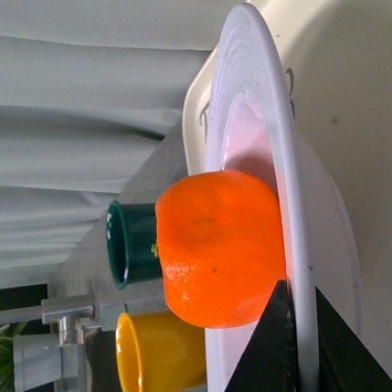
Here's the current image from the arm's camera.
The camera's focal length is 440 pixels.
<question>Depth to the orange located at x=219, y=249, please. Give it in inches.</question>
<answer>About 5.8 in</answer>
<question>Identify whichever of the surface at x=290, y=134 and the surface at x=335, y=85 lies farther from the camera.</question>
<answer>The surface at x=335, y=85</answer>
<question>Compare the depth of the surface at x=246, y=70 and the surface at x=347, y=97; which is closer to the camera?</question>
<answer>The surface at x=246, y=70</answer>
